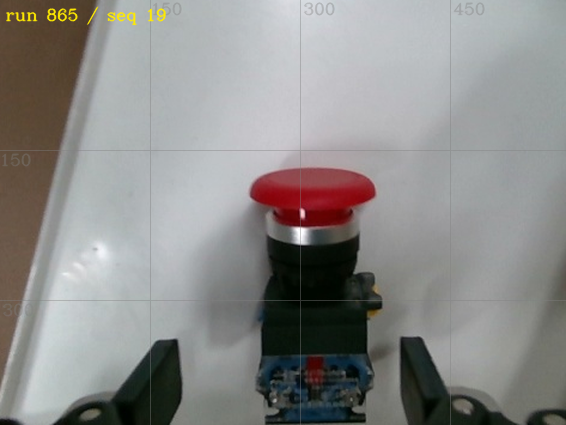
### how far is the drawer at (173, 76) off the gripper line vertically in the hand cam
up by 3.8 in

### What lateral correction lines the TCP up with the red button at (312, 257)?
right by 0.3 in

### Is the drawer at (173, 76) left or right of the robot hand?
left

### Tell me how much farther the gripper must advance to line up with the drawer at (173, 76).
0.3 in

